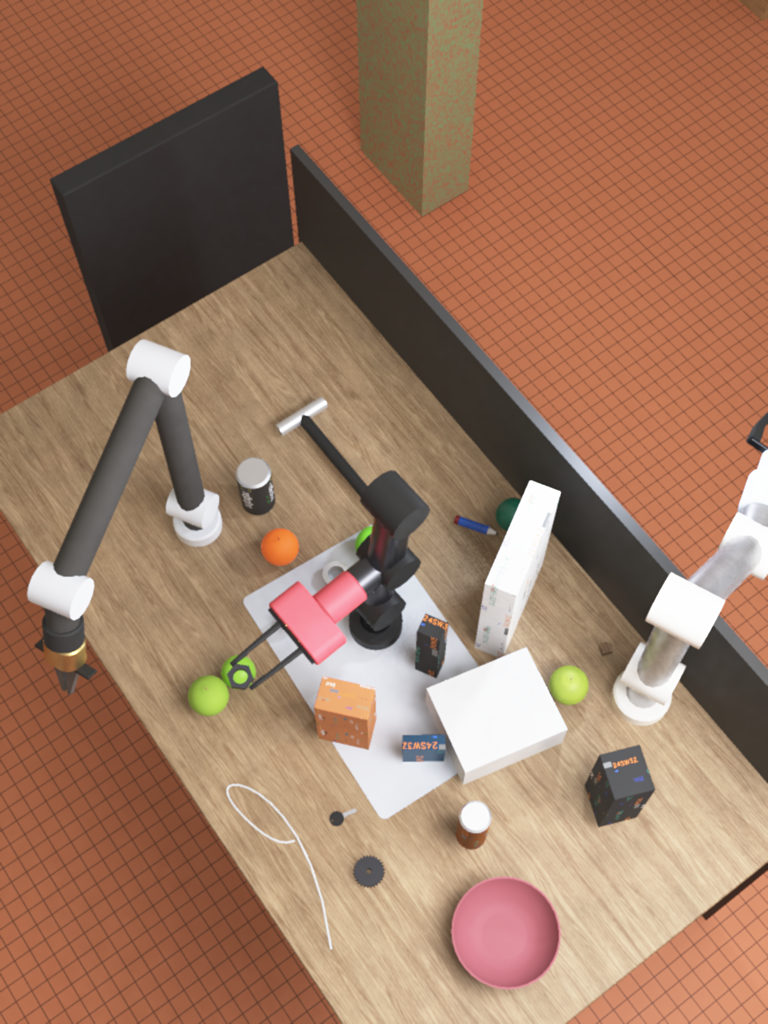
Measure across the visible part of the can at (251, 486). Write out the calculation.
Actual size ~ 6.3 cm
Edges: (239, 489), (272, 483)
Size in pixels = sqrt((272 - 239)**2 + (489 - 483)**2) = 34 px
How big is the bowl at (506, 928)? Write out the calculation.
Actual size ~ 17.6 cm
Edges: (506, 877), (506, 988)
Size in pixels = 988 - 877 = 111 px
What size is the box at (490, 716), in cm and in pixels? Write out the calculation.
Actual size ~ 19.8 cm
Edges: (445, 736), (548, 692)
Size in pixels = sqrt((548 - 445)**2 + (736 - 692)**2) = 112 px
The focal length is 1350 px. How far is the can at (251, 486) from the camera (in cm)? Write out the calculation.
Distance from the camera = focal length * actual size / size in pixels = 1350 * 6.3 / 34 = 250.1 cm
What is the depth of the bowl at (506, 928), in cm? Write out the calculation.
Distance from the camera = focal length * actual size / size in pixels = 1350 * 17.6 / 111 = 214.1 cm
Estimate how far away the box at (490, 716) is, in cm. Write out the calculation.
Distance from the camera = focal length * actual size / size in pixels = 1350 * 19.8 / 112 = 238.7 cm
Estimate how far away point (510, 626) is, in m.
2.35
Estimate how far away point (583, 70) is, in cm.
426.7
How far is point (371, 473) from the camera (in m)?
2.65
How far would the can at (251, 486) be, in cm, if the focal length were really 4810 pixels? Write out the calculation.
Distance from the camera = focal length * actual size / size in pixels = 4810 * 6.3 / 34 = 891.3 cm
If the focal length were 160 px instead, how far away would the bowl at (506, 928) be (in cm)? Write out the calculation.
Distance from the camera = focal length * actual size / size in pixels = 160 * 17.6 / 111 = 25.4 cm
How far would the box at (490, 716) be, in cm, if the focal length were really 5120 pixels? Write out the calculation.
Distance from the camera = focal length * actual size / size in pixels = 5120 * 19.8 / 112 = 905.1 cm
